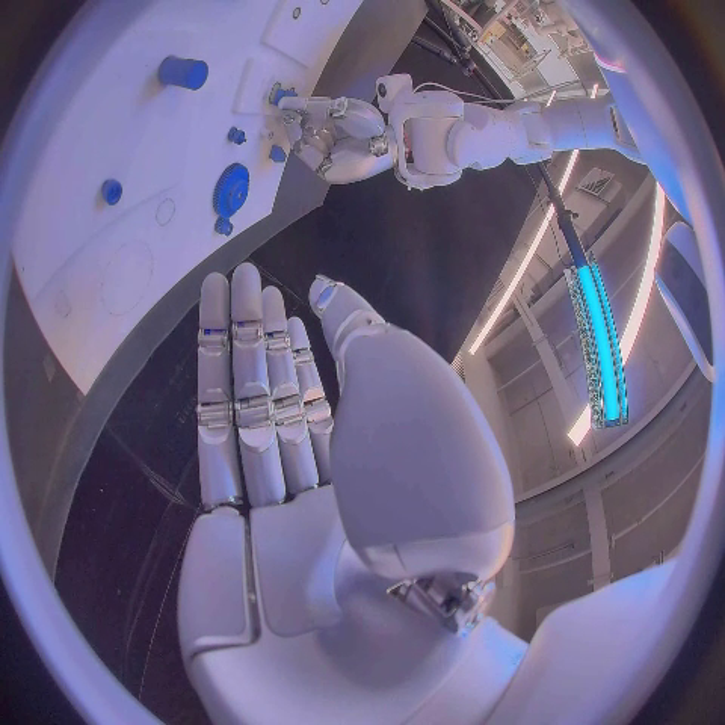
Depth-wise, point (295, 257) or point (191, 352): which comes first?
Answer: point (191, 352)
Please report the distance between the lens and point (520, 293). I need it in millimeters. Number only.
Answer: 2244
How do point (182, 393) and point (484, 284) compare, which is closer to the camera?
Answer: point (182, 393)
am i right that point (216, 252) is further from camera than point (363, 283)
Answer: Nope.
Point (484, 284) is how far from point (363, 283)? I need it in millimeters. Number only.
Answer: 733
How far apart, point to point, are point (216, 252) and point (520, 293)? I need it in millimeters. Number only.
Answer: 3281
